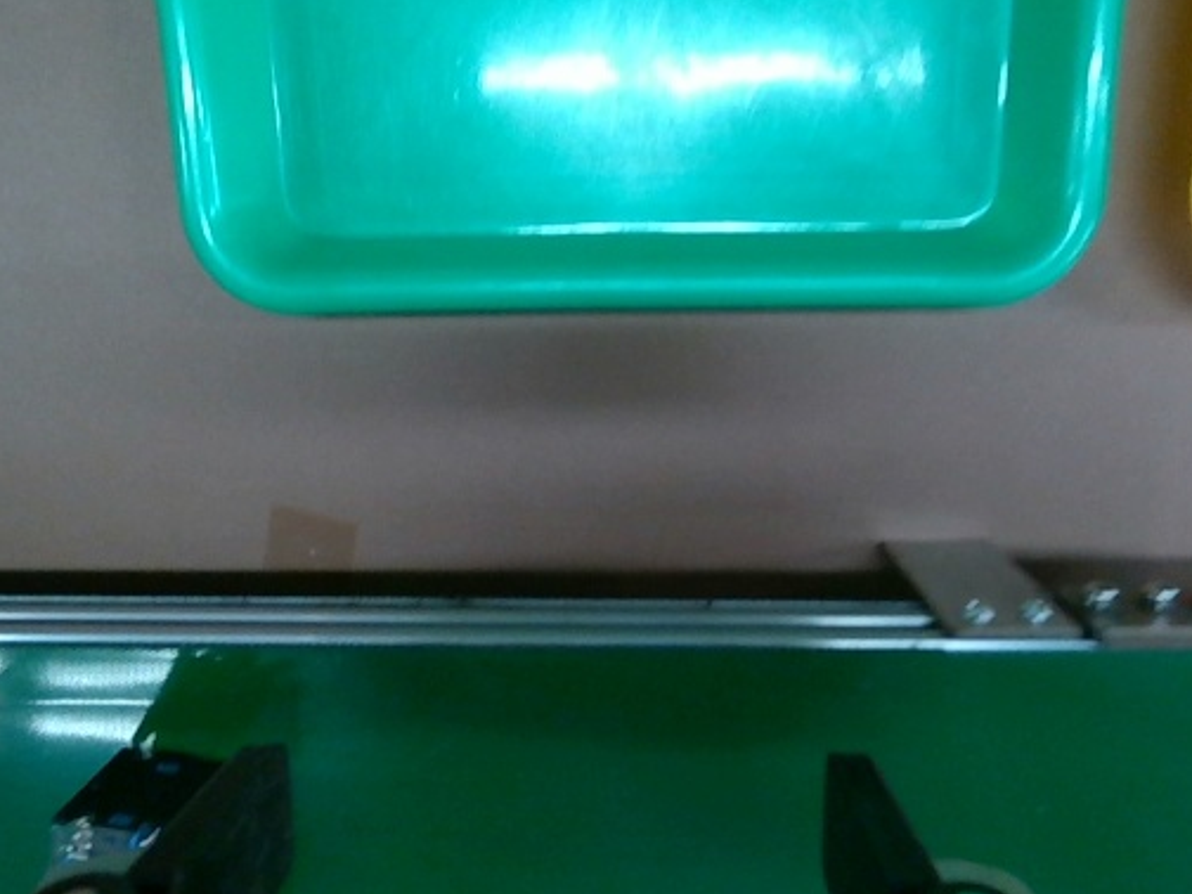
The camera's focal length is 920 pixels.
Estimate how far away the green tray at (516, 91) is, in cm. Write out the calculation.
True span: about 25.0 cm
Edge pixels: (171, 93), (1110, 93)
Span in the image = 1110 - 171 = 939 px
Depth = focal length * true span / span in the image = 920 * 25.0 / 939 = 24.5 cm
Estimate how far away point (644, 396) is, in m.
0.285
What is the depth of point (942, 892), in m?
0.107
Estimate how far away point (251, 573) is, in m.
0.306
